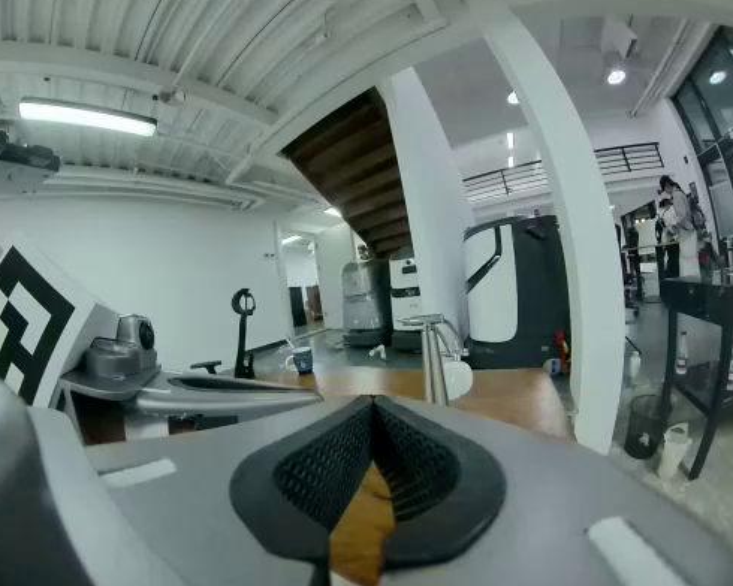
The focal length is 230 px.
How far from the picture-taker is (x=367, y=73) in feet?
3.912

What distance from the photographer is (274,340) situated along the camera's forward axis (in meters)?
3.151

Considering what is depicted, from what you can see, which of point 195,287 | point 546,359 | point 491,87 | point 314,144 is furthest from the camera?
point 491,87

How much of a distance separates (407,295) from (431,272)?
739 millimetres

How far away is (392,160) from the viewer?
6.697 ft

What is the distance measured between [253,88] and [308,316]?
374.7cm

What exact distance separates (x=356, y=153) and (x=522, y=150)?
4991mm

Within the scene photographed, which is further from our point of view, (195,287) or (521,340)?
(195,287)

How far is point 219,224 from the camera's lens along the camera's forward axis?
2.634 m

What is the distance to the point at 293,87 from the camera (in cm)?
141.7

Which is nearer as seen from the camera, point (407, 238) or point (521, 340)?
point (521, 340)

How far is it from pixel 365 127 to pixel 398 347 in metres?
2.087

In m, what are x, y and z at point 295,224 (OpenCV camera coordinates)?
(-1.194, -1.129, 3.612)

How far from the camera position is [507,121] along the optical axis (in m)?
3.752

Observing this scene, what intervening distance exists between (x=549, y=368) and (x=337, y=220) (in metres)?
3.663

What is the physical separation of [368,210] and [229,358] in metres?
2.533

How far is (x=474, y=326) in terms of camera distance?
1.420 m

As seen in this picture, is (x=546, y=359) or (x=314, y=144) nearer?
(x=546, y=359)

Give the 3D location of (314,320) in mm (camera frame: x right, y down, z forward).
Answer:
(-1019, 551, 4427)

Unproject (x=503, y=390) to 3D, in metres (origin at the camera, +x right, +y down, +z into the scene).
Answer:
(0.314, 0.230, 0.455)

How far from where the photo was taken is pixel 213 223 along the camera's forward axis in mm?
2562

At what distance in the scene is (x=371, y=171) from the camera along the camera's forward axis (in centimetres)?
222.0

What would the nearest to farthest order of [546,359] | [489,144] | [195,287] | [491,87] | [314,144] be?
1. [546,359]
2. [314,144]
3. [195,287]
4. [491,87]
5. [489,144]
